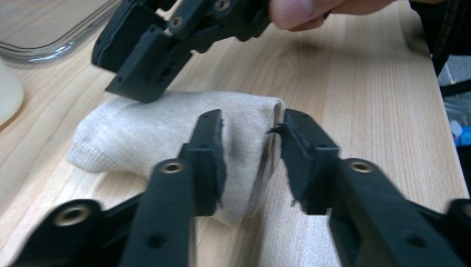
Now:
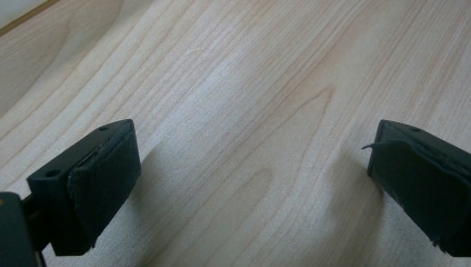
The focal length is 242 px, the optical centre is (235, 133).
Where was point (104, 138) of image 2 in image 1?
on the gripper
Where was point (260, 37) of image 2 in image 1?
out of view
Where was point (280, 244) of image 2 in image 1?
out of view
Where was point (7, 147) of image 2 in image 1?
out of view
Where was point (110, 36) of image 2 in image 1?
out of view
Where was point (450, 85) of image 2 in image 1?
out of view
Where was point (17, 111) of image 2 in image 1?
out of view
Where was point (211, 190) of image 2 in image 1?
out of view
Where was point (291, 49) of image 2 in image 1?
out of view
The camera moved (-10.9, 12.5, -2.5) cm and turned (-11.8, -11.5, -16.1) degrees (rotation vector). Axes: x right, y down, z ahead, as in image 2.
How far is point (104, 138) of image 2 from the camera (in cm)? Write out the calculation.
Match in image 1: it moves with the camera, so can't triangulate
Depth ≈ 6.9 cm
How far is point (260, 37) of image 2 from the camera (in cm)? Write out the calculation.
Match in image 1: out of view, so can't triangulate
Depth ≈ 12.4 cm
